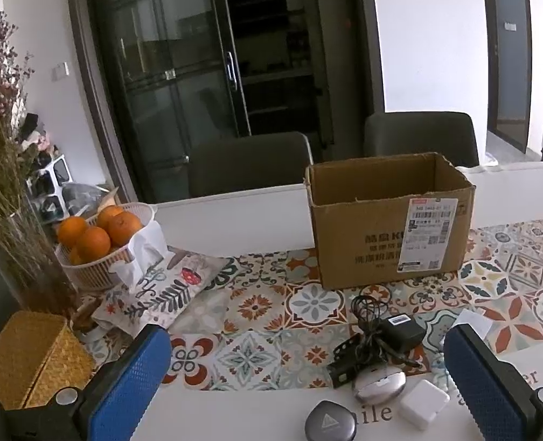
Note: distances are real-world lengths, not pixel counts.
The estimated distance from the point at 141,105 to the point at 253,319 is 5.4 feet.
The vector from the point at 183,142 to the point at 323,128 has a length of 2.7 feet.
Along the camera's viewing axis, the point at 183,142 is 6.1 feet out.
The straight-line distance between the point at 452,98 and the point at 448,16 is 1.5 feet.
The point at 253,319 sits 1.6 feet from the camera.
